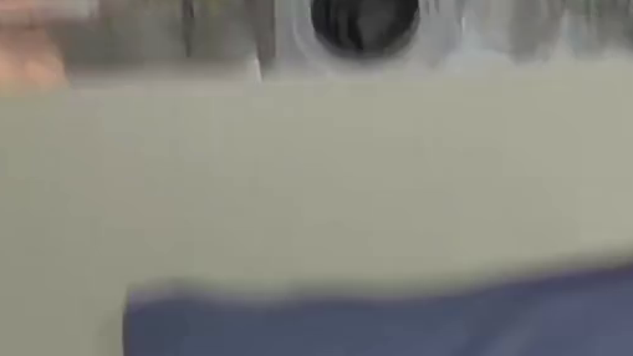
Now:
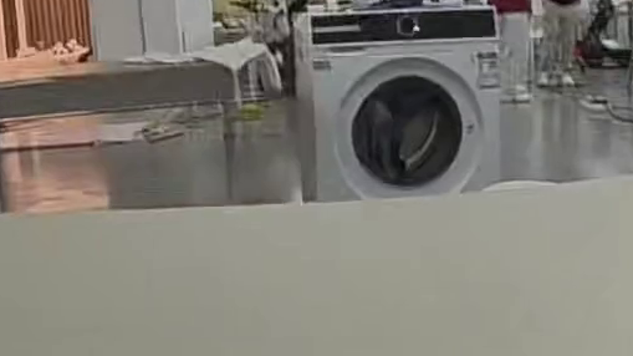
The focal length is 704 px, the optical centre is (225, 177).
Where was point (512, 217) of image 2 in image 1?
[469, 102]
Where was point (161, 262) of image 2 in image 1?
[136, 129]
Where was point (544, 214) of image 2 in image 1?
[496, 94]
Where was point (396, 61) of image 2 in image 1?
out of view
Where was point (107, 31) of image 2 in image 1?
out of view
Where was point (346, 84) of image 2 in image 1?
out of view
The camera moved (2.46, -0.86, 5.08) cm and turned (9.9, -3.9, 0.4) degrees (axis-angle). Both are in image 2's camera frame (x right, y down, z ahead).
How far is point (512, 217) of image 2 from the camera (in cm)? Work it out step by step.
Match in image 1: (469, 102)
Lens distortion: too large to triangulate
Depth by eye ≈ 89.7 cm
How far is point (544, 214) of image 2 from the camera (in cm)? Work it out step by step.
Match in image 1: (496, 94)
Lens distortion: too large to triangulate
Depth by eye ≈ 88.6 cm
